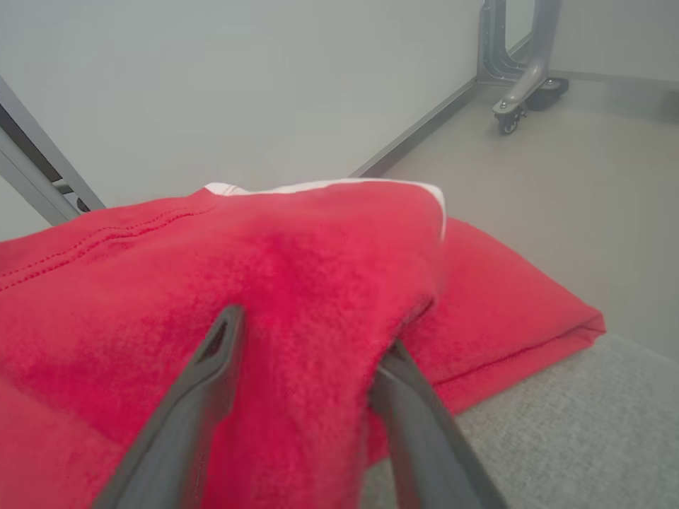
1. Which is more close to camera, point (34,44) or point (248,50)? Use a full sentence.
When point (34,44) and point (248,50) are compared by distance to the camera, the closer is point (34,44).
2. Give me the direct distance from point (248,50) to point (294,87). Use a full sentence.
Point (248,50) and point (294,87) are 0.095 m apart.
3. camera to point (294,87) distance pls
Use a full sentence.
Looking through the camera, point (294,87) is about 0.571 m away.
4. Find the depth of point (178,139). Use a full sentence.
The picture puts point (178,139) at a depth of 0.474 m.
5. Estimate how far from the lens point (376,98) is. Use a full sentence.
The z-distance from the camera to point (376,98) is 0.705 m.
